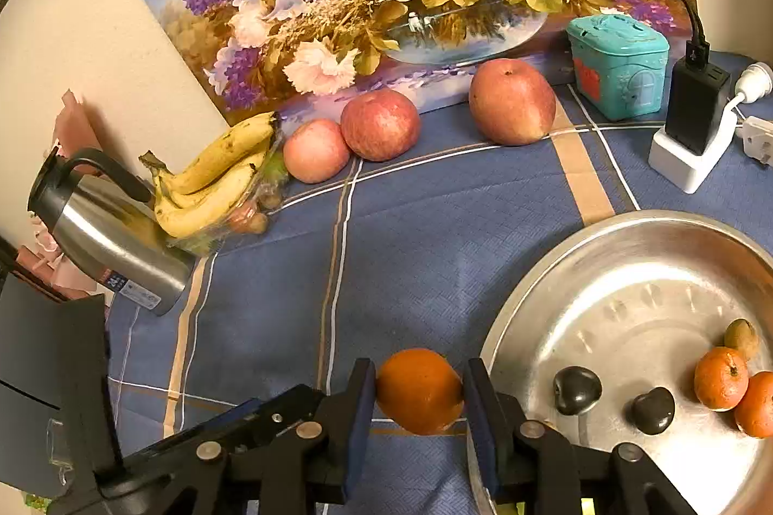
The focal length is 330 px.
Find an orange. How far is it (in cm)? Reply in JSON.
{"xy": [418, 390], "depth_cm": 11.5}
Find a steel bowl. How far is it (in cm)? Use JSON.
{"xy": [644, 290], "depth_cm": 17.3}
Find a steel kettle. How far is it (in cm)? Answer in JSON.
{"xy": [132, 268], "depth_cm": 30.2}
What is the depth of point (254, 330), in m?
0.279
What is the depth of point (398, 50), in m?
0.276
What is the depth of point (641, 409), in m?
0.135
